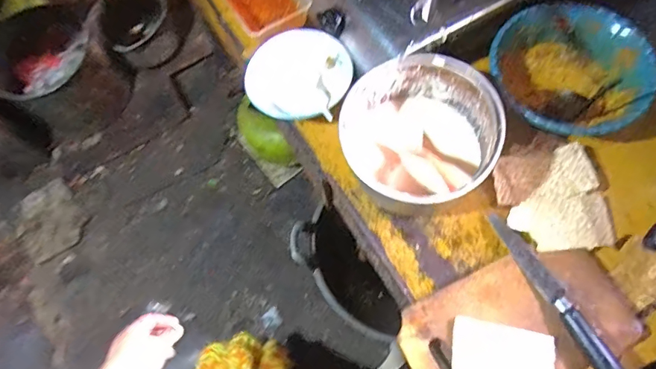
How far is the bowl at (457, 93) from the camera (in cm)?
64.0
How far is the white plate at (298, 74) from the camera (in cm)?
72.4
